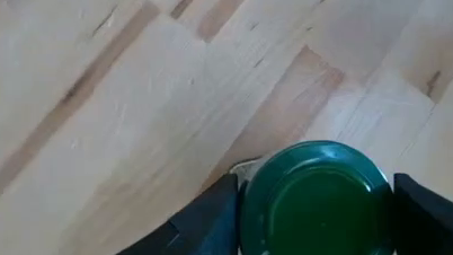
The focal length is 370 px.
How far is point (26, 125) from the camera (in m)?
0.19
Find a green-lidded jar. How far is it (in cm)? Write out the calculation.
Pixel: (317, 244)
Edges: (240, 225), (389, 225)
Size in pixels = 389 - 240 = 149 px
Real size ≈ 3.8 cm
Depth = focal length · real size / size in pixels = 370 · 3.8 / 149 = 9.4 cm
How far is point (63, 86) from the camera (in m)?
0.19
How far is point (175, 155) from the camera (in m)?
0.20
